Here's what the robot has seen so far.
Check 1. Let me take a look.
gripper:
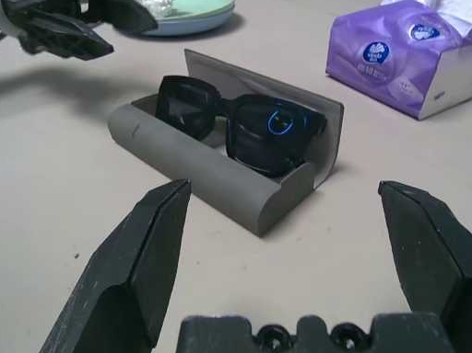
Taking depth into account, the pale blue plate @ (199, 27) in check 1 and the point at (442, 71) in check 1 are 313 mm apart.
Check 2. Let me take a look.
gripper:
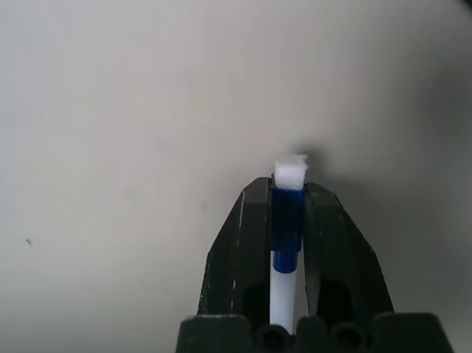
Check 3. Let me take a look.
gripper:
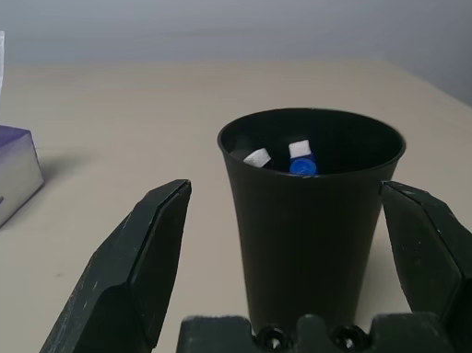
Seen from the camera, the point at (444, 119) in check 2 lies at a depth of 131 mm.
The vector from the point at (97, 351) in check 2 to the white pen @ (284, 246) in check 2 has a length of 114 mm.
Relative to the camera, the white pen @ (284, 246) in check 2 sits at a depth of 129 mm.
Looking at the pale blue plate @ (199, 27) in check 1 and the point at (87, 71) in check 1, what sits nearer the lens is the point at (87, 71) in check 1.
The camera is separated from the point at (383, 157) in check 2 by 138 mm.
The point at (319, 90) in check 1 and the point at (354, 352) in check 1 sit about 334 mm from each other.
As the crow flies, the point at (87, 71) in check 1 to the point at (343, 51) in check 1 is 272 mm.
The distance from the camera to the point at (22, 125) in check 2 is 143 mm.
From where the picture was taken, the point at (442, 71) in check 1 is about 295 mm away.
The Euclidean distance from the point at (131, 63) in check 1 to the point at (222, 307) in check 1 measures 331 mm.
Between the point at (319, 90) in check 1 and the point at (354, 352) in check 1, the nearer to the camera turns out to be the point at (354, 352) in check 1.
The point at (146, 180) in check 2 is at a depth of 147 mm.
